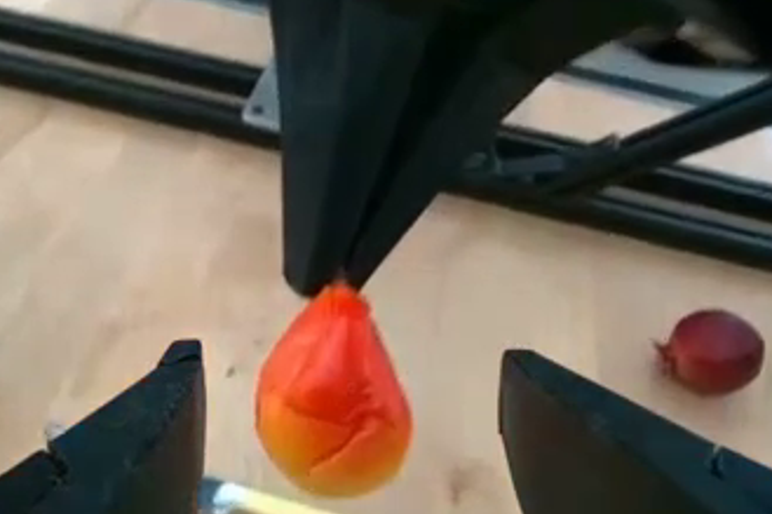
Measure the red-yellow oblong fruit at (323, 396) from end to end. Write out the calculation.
Actual span ≈ 3.1 cm
Edge pixels: (293, 324), (364, 490)
Span in the image = √((364 - 293)² + (490 - 324)²) = 181 px
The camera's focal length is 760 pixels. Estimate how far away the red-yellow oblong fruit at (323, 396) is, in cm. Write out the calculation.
Distance = focal length × actual span / span in the image = 760 × 3.1 / 181 = 13.0 cm
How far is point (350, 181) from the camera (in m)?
0.14
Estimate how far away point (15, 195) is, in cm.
49.6
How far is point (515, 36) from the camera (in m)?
0.13
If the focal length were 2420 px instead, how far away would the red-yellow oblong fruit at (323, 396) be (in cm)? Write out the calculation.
Distance = focal length × actual span / span in the image = 2420 × 3.1 / 181 = 41.4 cm
